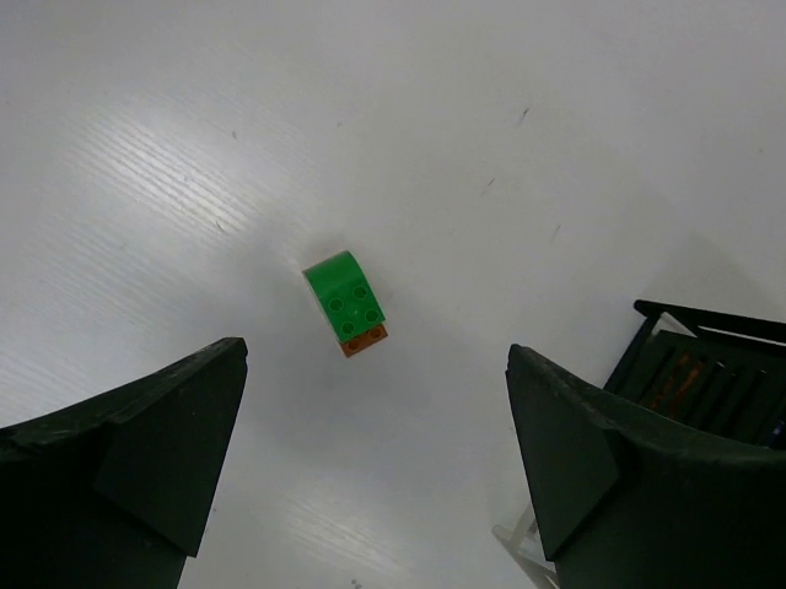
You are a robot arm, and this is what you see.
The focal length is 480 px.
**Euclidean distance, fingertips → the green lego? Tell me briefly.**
14.4 cm, roughly.

